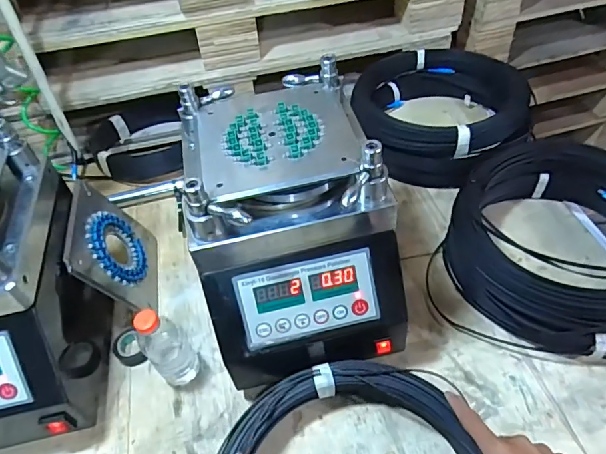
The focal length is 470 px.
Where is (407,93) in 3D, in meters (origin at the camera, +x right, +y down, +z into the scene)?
(0.216, -0.275, 0.966)

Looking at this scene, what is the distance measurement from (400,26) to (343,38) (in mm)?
130

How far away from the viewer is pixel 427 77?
0.96 metres

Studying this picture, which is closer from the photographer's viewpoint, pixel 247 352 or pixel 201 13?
pixel 247 352

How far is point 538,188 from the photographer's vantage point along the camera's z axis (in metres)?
0.75

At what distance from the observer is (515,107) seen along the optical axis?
795mm

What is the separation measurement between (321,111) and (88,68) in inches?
29.76

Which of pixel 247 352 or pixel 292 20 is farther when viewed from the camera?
pixel 292 20

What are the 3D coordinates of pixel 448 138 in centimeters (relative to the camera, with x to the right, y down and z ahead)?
(23.6, -14.3, 76.0)

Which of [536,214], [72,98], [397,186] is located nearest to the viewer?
[536,214]

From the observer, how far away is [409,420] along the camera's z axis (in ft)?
1.86

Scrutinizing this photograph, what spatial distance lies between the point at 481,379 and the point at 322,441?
21.3cm

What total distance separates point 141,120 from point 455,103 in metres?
0.68

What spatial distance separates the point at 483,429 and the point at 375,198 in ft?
0.85

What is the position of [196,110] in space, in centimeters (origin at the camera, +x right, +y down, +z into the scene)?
(-12.8, -14.1, 56.6)

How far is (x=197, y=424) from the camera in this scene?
589 mm

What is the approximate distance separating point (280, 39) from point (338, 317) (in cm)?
79.4

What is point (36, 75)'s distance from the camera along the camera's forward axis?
83.0cm

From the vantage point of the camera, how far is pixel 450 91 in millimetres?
938

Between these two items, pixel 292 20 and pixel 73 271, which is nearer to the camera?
pixel 73 271

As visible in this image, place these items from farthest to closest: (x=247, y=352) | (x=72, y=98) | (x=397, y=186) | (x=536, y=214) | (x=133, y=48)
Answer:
(x=133, y=48) > (x=72, y=98) > (x=397, y=186) > (x=536, y=214) > (x=247, y=352)

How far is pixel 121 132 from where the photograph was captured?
1.01m

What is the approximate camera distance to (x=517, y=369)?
0.59 meters
